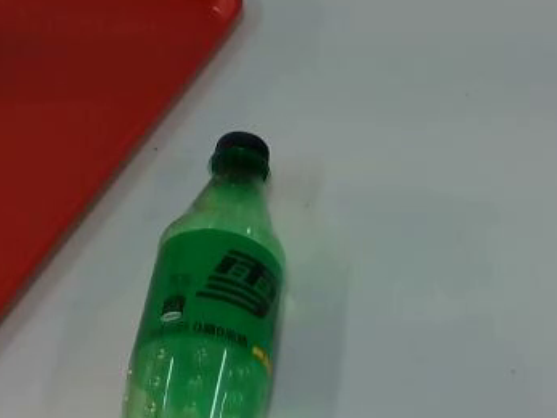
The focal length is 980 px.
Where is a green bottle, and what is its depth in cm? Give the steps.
Position in the image: (198, 386)
Opposite edges: (131, 358), (268, 394)
Span in pixels = sqrt((268 - 131)**2 + (394 - 358)**2) = 142 px
Physical span ~ 6.0 cm
Distance = focal length * physical span / span in pixels = 980 * 6.0 / 142 = 41.4 cm
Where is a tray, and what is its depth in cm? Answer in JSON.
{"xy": [73, 20], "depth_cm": 64.0}
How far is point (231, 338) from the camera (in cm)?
41.1
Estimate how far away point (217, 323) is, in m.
0.411
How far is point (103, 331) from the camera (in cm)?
48.2
